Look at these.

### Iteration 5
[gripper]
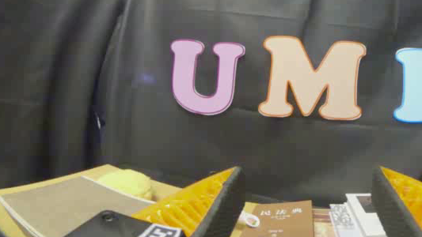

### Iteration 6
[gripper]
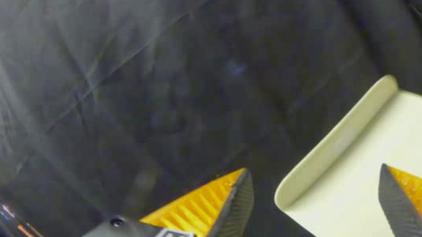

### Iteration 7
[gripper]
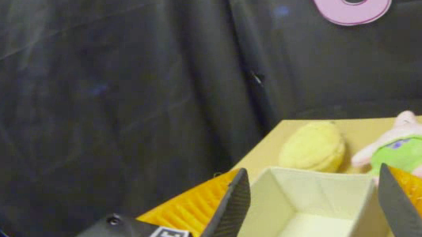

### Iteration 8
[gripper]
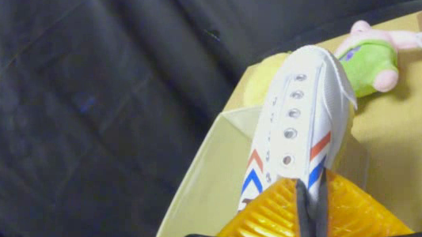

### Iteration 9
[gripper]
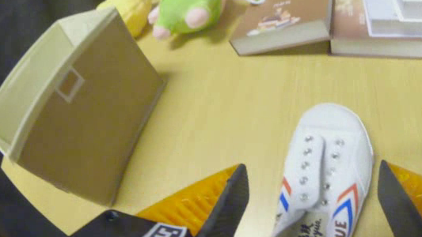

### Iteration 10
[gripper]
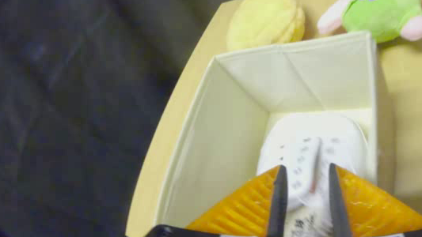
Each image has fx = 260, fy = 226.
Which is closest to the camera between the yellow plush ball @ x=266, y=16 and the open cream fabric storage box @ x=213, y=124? the open cream fabric storage box
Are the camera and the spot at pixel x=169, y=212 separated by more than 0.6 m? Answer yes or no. no
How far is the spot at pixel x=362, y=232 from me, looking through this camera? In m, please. 0.078 m
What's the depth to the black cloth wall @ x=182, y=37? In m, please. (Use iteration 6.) 0.628 m
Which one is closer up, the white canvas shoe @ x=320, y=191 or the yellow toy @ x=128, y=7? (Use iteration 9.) the white canvas shoe
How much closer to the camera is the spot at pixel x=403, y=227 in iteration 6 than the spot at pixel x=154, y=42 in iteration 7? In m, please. 0.754 m
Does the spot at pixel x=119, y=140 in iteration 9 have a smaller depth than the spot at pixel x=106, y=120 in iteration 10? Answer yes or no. yes
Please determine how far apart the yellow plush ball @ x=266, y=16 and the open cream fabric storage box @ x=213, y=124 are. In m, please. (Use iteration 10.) 0.246 m
